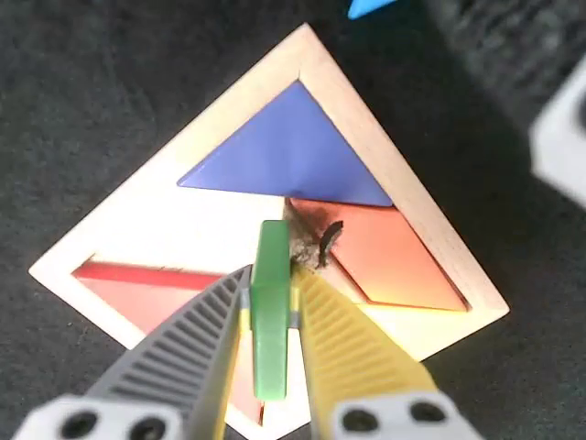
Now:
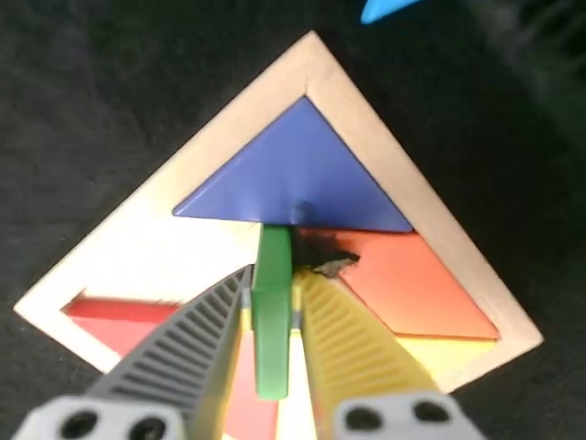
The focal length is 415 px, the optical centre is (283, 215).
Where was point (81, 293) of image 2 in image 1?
[91, 258]
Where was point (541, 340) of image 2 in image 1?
[507, 310]
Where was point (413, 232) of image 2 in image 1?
[393, 207]
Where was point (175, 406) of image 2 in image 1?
on the gripper
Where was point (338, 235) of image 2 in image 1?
[327, 207]
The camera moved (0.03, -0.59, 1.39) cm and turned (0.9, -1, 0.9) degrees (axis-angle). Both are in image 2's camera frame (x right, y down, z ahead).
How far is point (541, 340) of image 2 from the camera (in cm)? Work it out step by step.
Same point in image 1: (507, 310)
Lens distortion: small
Corrected for the turn = (507, 310) rotated by (-0.9, 1, -0.9) degrees = (519, 314)
Shift in y = 314 − 340 = -26 px
Pixels from centre = 314 − 215 = 99 px
Depth = (focal length × move down − pixels from centre × move ahead) ÷ shift = (415 × (-0.59) − 99 × 1.39) ÷ (-26) = (-244.85 − 137.61) ÷ (-26) = -382.46 ÷ (-26) = 14.7 cm
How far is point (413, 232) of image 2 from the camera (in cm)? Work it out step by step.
Same point in image 1: (393, 207)
Lens distortion: small
Corrected for the turn = (393, 207) rotated by (-0.9, 1, -0.9) degrees = (401, 212)
Shift in y = 212 − 232 = -20 px
Pixels from centre = 212 − 215 = -3 px
Depth = (focal length × move down − pixels from centre × move ahead) ÷ shift = (415 × (-0.59) − (-3) × 1.39) ÷ (-20) = (-244.85 − (-4.17)) ÷ (-20) = -240.68 ÷ (-20) = 12.0 cm
